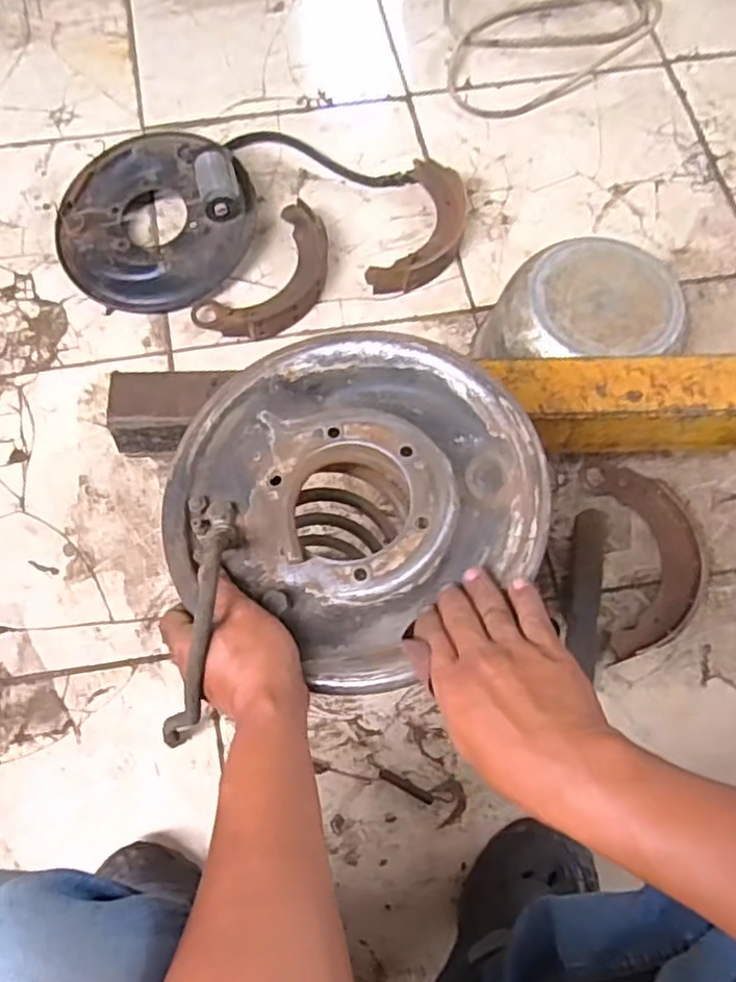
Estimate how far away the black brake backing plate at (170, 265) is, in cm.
93.3
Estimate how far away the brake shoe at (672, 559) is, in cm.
80.0
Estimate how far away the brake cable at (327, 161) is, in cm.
101.3
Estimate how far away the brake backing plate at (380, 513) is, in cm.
50.1
